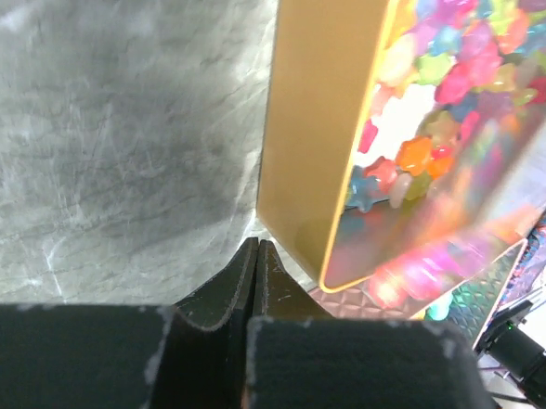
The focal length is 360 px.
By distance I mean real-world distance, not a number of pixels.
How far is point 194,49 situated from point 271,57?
0.030m

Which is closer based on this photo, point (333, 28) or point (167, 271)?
point (333, 28)

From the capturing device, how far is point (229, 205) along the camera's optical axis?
0.161m

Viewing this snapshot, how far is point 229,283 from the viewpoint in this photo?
0.314 feet

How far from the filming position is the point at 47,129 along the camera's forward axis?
108 millimetres

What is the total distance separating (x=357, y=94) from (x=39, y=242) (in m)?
0.116

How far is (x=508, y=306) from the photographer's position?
0.561 m

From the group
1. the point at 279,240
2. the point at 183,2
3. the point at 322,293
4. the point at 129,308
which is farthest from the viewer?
the point at 322,293

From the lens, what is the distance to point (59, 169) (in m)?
0.116

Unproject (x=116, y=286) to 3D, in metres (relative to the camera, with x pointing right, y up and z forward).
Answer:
(-0.066, -0.034, 0.152)

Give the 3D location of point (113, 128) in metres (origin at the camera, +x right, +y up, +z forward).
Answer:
(-0.052, 0.025, 0.118)

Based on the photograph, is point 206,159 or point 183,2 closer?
point 183,2

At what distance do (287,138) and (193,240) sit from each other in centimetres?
6.3

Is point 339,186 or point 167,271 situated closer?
point 339,186

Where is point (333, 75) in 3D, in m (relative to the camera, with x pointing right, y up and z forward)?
(0.018, 0.038, 0.107)

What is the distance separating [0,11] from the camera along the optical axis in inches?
3.54

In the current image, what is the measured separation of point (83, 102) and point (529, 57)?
0.227 metres

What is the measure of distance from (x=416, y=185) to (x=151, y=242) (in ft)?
0.496

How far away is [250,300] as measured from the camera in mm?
87

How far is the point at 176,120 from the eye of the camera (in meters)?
0.128

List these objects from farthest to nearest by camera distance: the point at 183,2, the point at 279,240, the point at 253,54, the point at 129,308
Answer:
the point at 279,240, the point at 253,54, the point at 183,2, the point at 129,308

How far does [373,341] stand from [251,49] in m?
0.119

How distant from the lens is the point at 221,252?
6.85 inches
